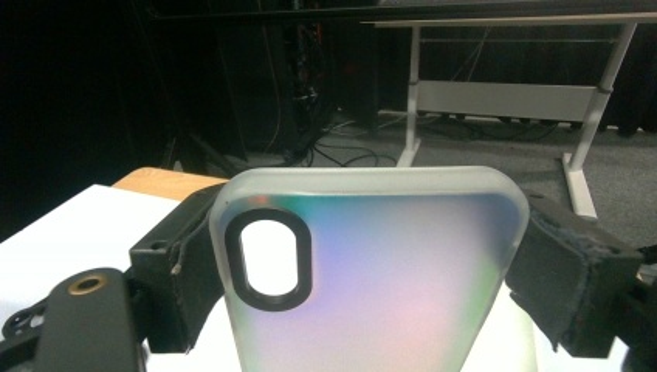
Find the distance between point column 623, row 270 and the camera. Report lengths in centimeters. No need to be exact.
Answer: 6
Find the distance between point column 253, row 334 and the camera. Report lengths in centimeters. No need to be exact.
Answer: 8
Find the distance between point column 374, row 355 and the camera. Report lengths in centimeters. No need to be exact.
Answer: 9
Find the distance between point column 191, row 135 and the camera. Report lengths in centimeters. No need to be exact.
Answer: 157
